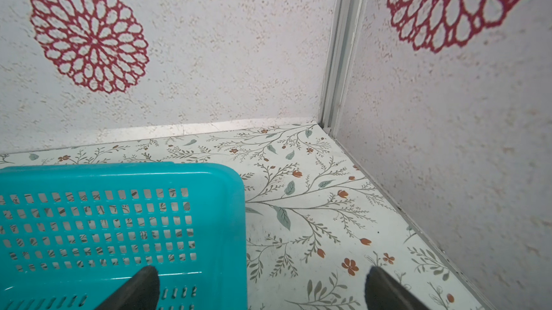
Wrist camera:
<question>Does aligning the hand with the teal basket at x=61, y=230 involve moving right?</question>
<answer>no</answer>
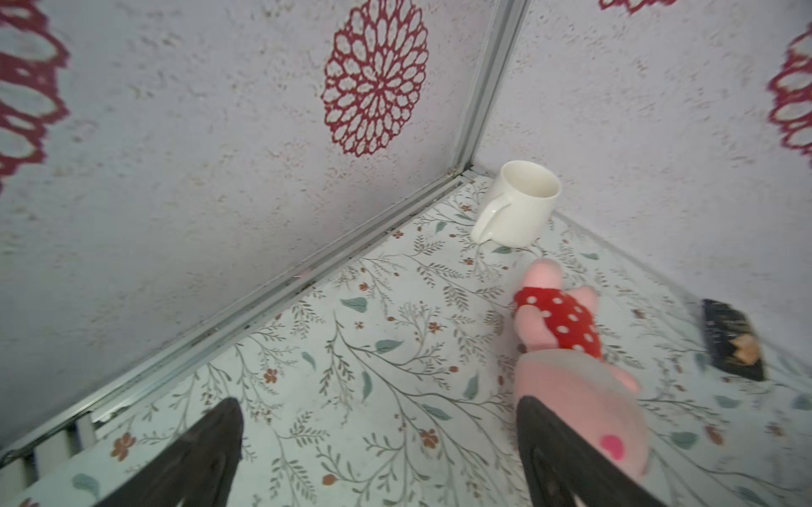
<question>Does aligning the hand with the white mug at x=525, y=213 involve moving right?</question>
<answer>yes</answer>
